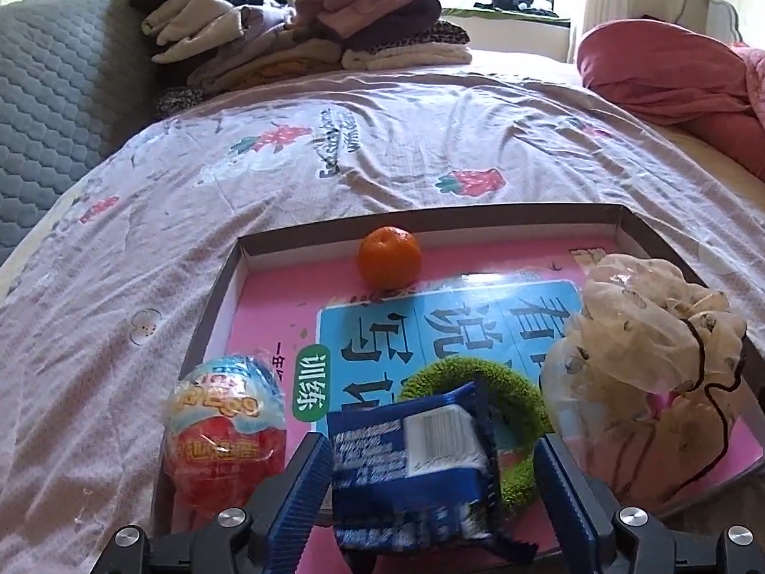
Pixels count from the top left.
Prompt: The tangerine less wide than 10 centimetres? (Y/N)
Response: Y

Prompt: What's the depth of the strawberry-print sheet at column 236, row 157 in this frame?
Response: It's about 40.4 centimetres away.

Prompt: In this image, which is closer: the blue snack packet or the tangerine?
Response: the blue snack packet

